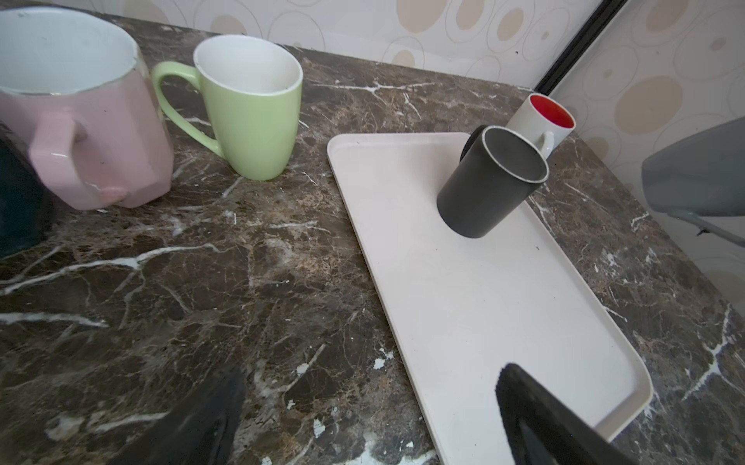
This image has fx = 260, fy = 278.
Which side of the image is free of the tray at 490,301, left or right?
Left
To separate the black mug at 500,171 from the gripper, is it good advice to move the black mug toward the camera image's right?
Yes
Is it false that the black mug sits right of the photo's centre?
No
